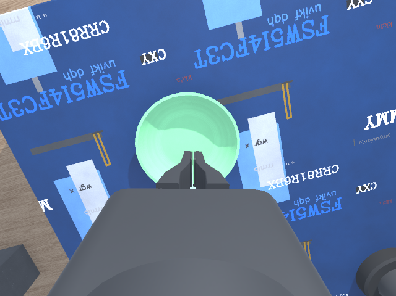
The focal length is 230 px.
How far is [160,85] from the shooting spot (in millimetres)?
248

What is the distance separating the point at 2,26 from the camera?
22.4 centimetres

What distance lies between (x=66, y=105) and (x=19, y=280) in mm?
1439

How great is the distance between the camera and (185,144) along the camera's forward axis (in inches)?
10.42

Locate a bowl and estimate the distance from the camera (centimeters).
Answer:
(186,132), 26.1 centimeters

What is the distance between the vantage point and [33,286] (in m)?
1.358

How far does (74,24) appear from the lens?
227 mm

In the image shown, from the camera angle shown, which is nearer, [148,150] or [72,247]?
[148,150]

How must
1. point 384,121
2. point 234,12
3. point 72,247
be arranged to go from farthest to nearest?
point 72,247
point 384,121
point 234,12

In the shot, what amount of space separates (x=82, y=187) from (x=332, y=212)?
32.8 centimetres

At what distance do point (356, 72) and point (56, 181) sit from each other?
0.372 metres

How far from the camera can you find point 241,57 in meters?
0.244

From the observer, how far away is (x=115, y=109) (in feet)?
0.830

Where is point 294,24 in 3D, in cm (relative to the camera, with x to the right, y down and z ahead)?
(10.1, -13.0, 23.7)

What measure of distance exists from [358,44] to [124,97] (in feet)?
0.860

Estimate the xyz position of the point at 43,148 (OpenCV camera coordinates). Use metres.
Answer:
(-0.179, 0.001, 0.262)

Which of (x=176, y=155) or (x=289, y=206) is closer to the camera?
(x=176, y=155)

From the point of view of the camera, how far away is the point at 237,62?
24.5cm
